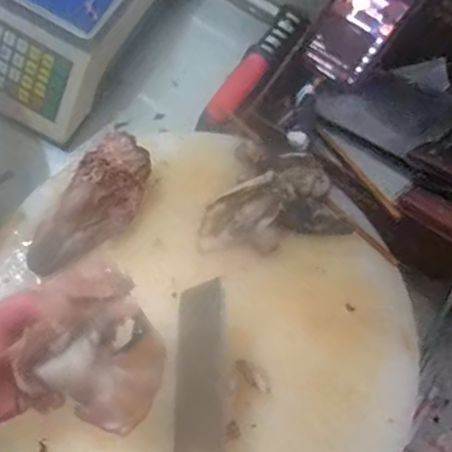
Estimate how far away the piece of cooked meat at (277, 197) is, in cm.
52.8
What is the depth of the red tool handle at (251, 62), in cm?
61.1
